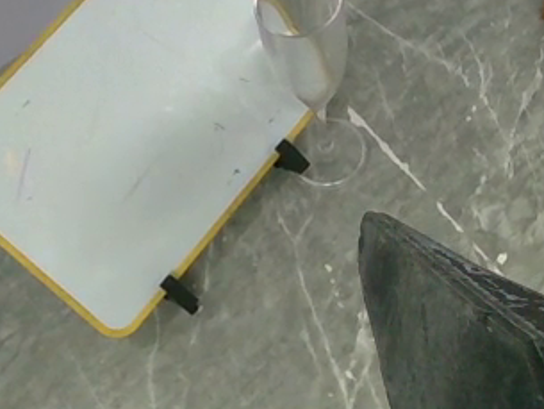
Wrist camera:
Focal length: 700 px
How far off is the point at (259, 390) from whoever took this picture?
54.8 cm
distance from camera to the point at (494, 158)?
59.1 cm
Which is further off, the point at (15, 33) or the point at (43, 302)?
the point at (15, 33)
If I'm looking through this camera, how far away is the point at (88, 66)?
54.2 cm
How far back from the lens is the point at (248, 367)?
55.6 cm
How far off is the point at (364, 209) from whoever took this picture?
59.0 cm
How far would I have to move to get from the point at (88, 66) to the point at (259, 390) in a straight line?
28.5 cm
